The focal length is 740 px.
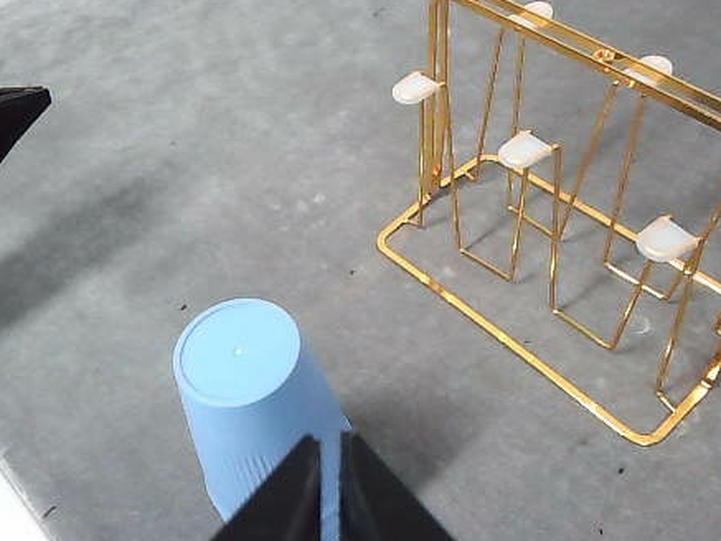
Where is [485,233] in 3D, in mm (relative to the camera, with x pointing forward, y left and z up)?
(540, -90, 27)

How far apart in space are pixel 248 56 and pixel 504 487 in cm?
46.9

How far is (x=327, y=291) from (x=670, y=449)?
23.4 cm

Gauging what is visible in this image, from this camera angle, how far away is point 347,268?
532 millimetres

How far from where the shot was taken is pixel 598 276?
0.508m

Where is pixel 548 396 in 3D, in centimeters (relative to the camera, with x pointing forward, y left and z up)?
(45.5, -11.4, -7.7)

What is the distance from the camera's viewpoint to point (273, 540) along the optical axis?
8.6cm

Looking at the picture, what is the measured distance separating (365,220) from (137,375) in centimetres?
19.9

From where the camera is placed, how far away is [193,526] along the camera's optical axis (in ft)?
1.378

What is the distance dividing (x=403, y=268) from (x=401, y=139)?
136 mm

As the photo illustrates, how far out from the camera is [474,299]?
50.5cm

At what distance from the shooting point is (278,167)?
1.986ft

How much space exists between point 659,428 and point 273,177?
335 mm

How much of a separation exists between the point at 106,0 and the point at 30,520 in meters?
0.570

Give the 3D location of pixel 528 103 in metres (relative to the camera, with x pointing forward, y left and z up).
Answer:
(0.627, -0.139, 0.139)

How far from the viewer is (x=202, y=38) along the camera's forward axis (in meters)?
0.729

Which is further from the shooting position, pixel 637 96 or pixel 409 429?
pixel 637 96

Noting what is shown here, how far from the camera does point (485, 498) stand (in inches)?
16.47

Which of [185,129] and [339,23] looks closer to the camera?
[185,129]

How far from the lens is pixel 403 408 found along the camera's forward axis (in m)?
0.457

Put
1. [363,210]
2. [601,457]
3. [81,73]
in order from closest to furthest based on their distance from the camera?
[601,457] < [363,210] < [81,73]

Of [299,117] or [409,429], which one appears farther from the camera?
[299,117]

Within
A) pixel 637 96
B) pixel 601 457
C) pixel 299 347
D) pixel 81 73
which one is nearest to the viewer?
pixel 299 347
